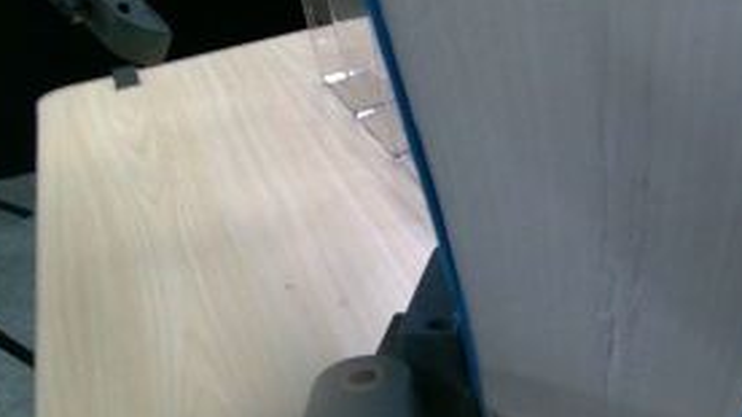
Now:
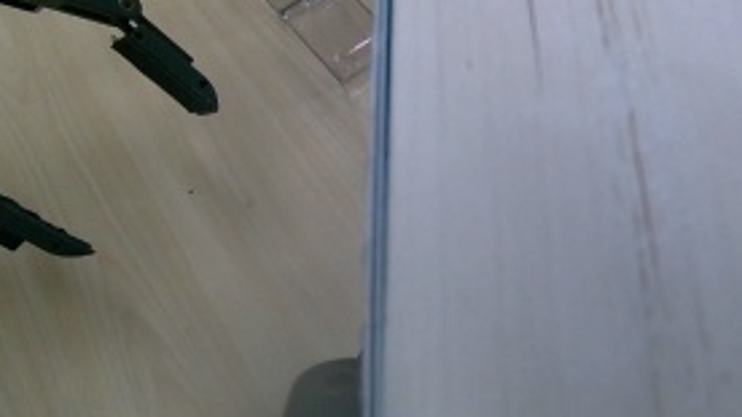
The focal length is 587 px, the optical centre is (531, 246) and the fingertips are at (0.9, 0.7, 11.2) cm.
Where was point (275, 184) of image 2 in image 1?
[371, 288]
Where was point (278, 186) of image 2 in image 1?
[373, 291]
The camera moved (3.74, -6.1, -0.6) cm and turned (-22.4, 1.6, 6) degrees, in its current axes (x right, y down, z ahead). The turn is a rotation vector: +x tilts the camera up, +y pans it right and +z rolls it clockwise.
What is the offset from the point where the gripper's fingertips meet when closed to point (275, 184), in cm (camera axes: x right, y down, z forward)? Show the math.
Match in image 1: (371, 288)
Lens distortion: small
With the camera's turn undone = (371, 288) rotated by (22.4, -1.6, -6) degrees = (338, 71)
Parallax in y = 71 - 184 = -113 px
Pixels from centre = 71 - 246 = -175 px
Depth = (focal length * move down - pixels from centre * move ahead) / parallax = (587 * (-6.1) - (-175) * (-0.6)) / (-113) = (-3580.7 - 105) / (-113) = -3685.7 / (-113) = 32.6 cm
Right of the camera = (x - centre x) * depth / focal length = (275 - 531) * 32.6 / 587 = -14.2 cm
Down from the camera = (y - centre y) * depth / focal length = (184 - 246) * 32.6 / 587 = -3.4 cm
From the fingertips = (right, down, depth) - fingertips = (-14.2, -3.4, 32.6) - (0.9, 0.7, 11.2) = (-15.1, -4.1, 21.4) cm
If I closed now, would that point be between the fingertips? no
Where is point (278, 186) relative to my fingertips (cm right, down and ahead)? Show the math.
Match in image 1: (373, 291)
Lens distortion: small
With the camera's turn undone = (373, 291) rotated by (22.4, -1.6, -6) degrees = (341, 74)
Parallax in y = 74 - 186 = -112 px
Pixels from centre = 74 - 246 = -172 px
Depth = (focal length * move down - pixels from centre * move ahead) / parallax = (587 * (-6.1) - (-172) * (-0.6)) / (-112) = (-3580.7 - 103.2) / (-112) = -3683.9 / (-112) = 32.9 cm
Right of the camera = (x - centre x) * depth / focal length = (278 - 531) * 32.9 / 587 = -14.2 cm
Down from the camera = (y - centre y) * depth / focal length = (186 - 246) * 32.9 / 587 = -3.4 cm
From the fingertips = (right, down, depth) - fingertips = (-14.2, -3.4, 32.9) - (0.9, 0.7, 11.2) = (-15.1, -4.1, 21.7) cm
If I closed now, would that point be between the fingertips? no
